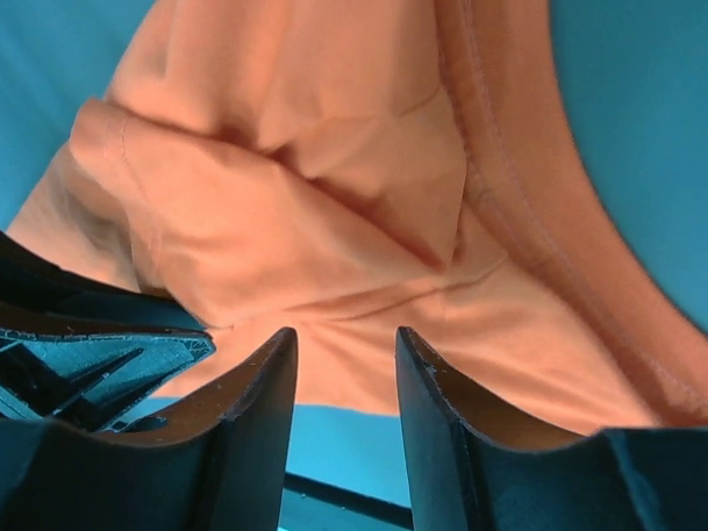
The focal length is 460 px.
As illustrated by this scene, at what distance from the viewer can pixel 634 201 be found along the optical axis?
0.387 feet

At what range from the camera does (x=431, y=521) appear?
3.30 inches

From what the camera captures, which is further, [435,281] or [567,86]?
[435,281]

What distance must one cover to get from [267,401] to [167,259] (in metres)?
0.16

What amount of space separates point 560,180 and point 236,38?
0.10m

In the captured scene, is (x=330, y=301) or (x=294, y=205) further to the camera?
(x=330, y=301)

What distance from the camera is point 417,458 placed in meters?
0.10

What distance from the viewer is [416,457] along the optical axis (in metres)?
0.10

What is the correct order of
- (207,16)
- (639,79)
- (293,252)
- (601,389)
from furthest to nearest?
1. (293,252)
2. (601,389)
3. (207,16)
4. (639,79)

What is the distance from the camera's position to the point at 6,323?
0.616 feet

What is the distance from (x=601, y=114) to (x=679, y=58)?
0.02 meters

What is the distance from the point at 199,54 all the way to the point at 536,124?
0.308 feet

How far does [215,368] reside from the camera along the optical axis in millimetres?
320

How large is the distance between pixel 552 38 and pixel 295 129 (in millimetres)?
73

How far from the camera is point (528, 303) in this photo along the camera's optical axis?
0.14m

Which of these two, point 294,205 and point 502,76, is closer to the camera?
point 502,76

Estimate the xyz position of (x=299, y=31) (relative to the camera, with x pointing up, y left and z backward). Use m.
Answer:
(0.060, 0.014, -0.118)

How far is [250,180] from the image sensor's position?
0.16 meters

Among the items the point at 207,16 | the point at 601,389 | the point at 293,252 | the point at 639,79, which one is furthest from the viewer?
the point at 293,252

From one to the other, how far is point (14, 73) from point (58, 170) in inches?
1.84

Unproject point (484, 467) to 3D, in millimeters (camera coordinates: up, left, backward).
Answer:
(-24, -15, -52)

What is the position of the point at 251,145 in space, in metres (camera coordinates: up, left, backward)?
(0.040, 0.034, -0.152)

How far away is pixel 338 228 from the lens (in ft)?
0.50
